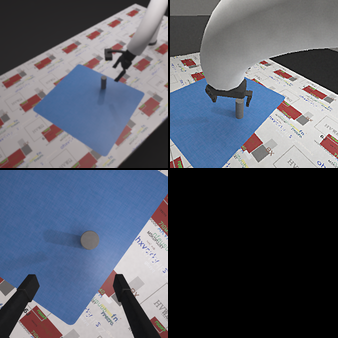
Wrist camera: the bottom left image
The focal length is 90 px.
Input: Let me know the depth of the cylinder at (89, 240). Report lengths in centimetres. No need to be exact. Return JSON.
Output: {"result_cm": 14}
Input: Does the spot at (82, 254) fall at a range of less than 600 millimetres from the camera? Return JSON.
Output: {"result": true}
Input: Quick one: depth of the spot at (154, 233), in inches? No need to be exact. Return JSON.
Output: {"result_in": 8}
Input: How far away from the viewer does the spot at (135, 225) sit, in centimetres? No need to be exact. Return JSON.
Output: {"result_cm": 22}
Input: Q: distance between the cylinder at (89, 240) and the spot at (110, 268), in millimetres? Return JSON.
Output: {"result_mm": 118}
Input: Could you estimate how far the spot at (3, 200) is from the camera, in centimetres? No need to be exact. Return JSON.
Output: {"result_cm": 23}
